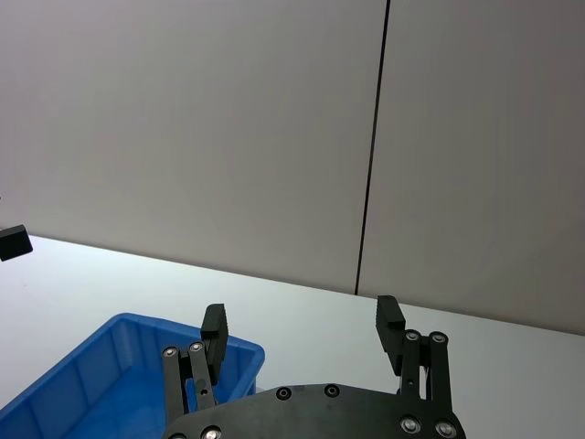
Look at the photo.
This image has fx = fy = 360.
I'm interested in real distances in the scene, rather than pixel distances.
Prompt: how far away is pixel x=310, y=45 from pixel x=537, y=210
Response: 35.8 centimetres

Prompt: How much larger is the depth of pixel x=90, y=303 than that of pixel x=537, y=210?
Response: 8.2 centimetres

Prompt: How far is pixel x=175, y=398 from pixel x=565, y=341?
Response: 55.0 centimetres

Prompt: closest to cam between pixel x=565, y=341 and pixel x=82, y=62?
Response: pixel x=565, y=341

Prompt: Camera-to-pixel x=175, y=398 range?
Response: 12.0 centimetres

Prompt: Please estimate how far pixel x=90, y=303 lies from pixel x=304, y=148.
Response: 39.2 centimetres

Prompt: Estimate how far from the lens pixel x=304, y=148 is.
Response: 51.2 centimetres

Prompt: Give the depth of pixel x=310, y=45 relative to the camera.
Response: 46.0 centimetres

